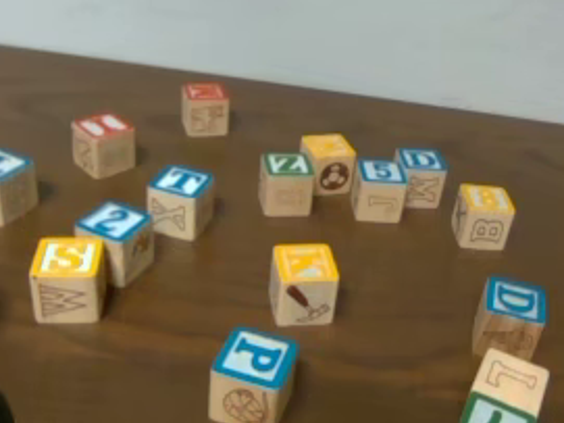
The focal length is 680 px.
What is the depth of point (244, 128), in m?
0.530
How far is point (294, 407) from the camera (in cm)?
30.5
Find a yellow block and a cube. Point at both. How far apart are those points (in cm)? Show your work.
Yellow block: at (304, 261), depth ≈ 34.4 cm
Cube: at (259, 355), depth ≈ 28.7 cm
Offset in the image plane ≈ 3.8 cm
Depth offset = 34.4 − 28.7 = 5.7 cm
Total distance = √(offset in the image plane² + depth offset²) = √(3.8² + 5.7²) = 6.9 cm
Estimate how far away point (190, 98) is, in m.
0.491
